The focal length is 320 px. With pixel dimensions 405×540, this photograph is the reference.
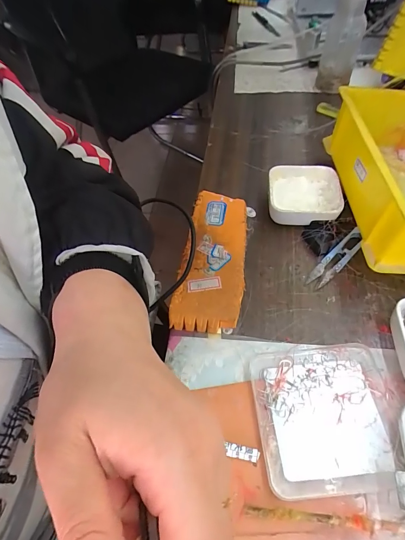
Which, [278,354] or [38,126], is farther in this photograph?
[278,354]

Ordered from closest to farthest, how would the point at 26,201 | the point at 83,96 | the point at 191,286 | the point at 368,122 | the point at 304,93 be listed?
1. the point at 26,201
2. the point at 191,286
3. the point at 368,122
4. the point at 304,93
5. the point at 83,96

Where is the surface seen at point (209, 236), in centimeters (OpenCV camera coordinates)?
(0.9, -4.0, 37.8)

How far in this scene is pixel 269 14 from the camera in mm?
820

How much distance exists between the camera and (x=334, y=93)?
1.903ft

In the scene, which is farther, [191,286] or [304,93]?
[304,93]

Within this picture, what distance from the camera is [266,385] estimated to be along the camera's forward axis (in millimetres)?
277

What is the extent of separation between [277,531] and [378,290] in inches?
9.11

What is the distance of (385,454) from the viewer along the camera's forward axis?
24.2cm

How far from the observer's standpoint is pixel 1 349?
0.195 m

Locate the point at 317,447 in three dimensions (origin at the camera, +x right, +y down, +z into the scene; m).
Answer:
(0.088, 0.136, 0.248)

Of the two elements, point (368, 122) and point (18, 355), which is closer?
point (18, 355)

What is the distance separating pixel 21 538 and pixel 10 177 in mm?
249

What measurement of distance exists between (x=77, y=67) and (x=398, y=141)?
33.93 inches

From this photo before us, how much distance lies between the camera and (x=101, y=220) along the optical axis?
9.68 inches

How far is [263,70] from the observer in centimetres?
65.4

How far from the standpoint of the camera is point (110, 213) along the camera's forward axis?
0.254 m

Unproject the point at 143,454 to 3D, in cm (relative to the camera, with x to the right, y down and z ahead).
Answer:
(-2.1, 6.5, 11.4)

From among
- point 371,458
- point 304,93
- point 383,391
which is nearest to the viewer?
point 371,458

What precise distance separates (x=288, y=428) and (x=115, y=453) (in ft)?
0.596

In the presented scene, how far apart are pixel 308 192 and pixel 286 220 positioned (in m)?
0.061

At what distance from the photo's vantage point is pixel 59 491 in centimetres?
11.1

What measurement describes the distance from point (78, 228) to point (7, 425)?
0.132 m
